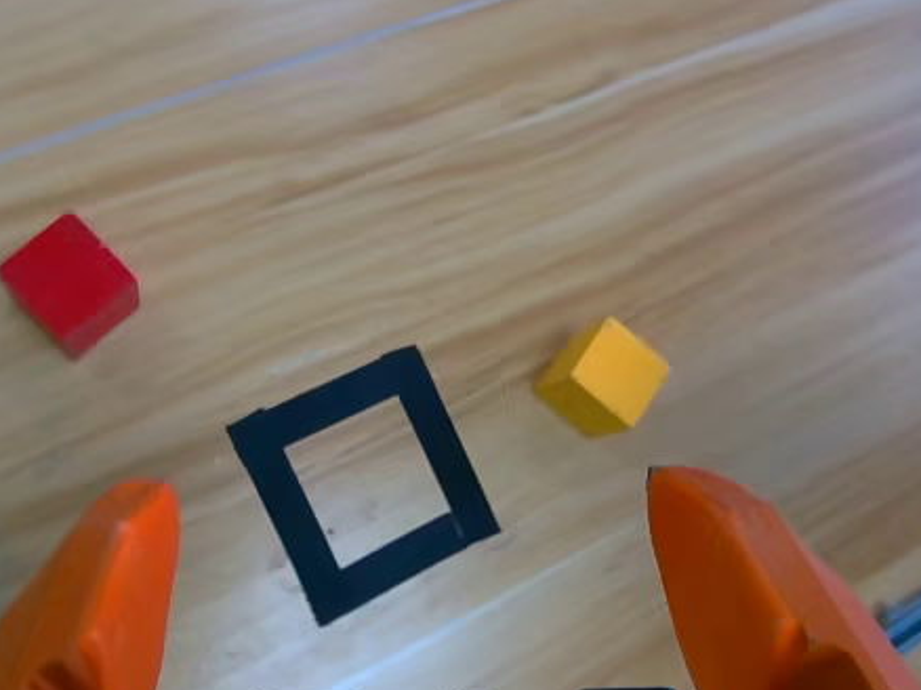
The longer of the red cube at column 64, row 276 and the square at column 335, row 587 in real life is the square.
Relative to the square, the red cube at column 64, row 276 is on the left in the image.
Since the yellow cube at column 602, row 386 won't move, the red cube at column 64, row 276 must go to the right in the image to meet it.
Considering only the image's vertical axis, the way the red cube at column 64, row 276 lies from the square is up.
Vertical direction in the photo, the yellow cube at column 602, row 386 to the square: down.
